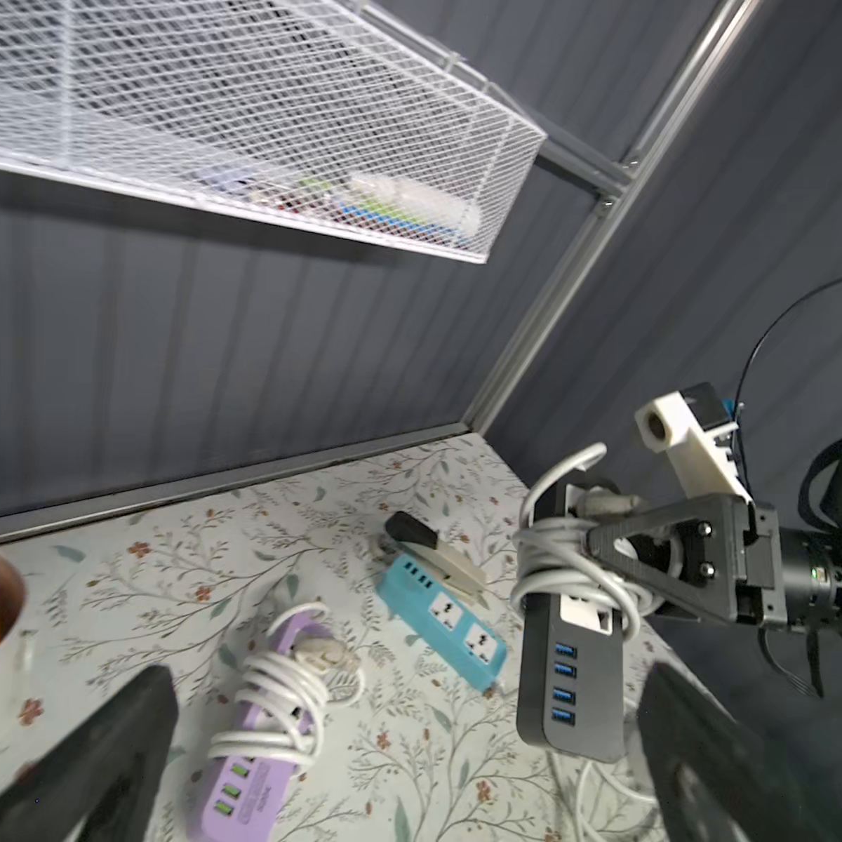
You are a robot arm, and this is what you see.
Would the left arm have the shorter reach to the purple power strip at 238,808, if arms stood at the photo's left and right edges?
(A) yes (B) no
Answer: A
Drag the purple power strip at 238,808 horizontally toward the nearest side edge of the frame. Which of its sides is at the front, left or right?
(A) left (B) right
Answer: A
